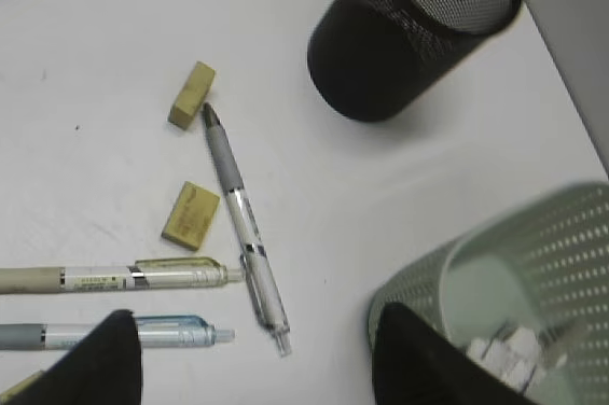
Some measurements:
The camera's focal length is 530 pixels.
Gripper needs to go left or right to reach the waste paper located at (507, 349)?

right

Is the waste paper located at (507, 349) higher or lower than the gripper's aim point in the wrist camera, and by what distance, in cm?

down: 11.5 cm

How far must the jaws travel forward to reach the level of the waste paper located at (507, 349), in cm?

15.2 cm

